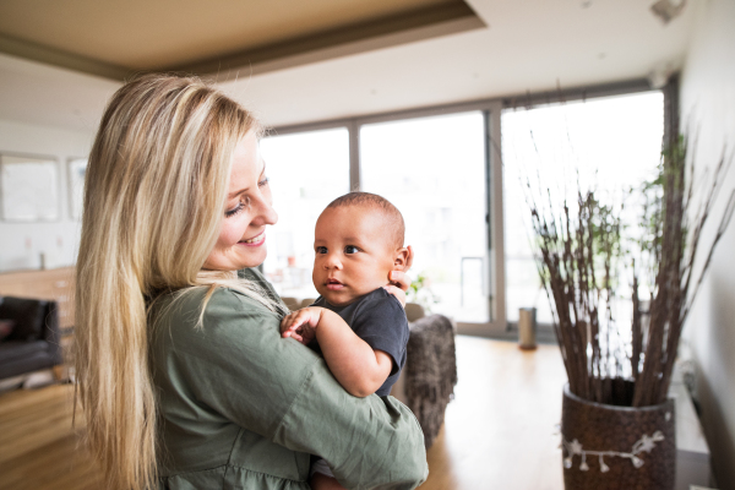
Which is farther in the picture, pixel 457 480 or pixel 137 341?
pixel 457 480

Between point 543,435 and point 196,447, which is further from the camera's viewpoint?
point 543,435

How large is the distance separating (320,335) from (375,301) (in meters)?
0.21

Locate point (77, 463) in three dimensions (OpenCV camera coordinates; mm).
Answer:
(-1770, 1336, 3031)

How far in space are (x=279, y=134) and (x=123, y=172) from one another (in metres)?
6.92

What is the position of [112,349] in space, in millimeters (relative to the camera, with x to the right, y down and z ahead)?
(-383, 157, 743)

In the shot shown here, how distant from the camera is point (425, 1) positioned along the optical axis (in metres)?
4.05

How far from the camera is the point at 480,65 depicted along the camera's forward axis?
4.59 meters

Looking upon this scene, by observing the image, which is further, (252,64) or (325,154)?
(325,154)

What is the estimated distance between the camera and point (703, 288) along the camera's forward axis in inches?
135

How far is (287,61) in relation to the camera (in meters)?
4.54

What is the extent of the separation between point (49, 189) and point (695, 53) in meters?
7.60

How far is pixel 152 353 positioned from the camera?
0.74 metres

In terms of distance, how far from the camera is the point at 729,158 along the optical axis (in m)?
2.14

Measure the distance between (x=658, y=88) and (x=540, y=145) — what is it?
1399 mm

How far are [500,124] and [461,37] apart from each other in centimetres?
218

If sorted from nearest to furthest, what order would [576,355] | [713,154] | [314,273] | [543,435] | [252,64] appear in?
[314,273] < [576,355] < [713,154] < [543,435] < [252,64]

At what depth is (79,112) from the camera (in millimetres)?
6082

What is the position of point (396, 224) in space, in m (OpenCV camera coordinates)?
(0.06, -0.05, 1.10)

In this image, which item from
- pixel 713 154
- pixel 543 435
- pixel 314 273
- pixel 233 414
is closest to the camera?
pixel 233 414

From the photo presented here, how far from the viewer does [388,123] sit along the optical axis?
6.59 meters

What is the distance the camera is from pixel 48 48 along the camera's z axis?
4695 millimetres

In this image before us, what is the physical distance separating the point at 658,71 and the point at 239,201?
4962mm
